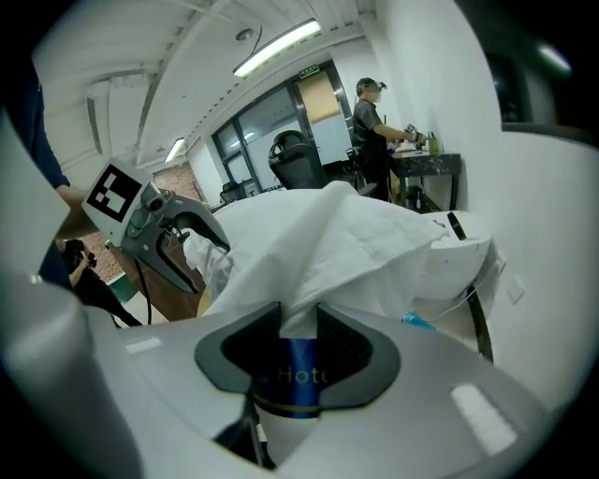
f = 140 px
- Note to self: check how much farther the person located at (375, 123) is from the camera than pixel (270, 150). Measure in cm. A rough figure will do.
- 15 centimetres
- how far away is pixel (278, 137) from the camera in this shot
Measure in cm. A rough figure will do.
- 74 centimetres
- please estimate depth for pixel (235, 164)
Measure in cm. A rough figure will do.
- 341 centimetres
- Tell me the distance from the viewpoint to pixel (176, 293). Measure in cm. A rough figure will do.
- 70 centimetres
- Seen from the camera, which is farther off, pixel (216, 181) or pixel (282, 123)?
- Pixel (216, 181)
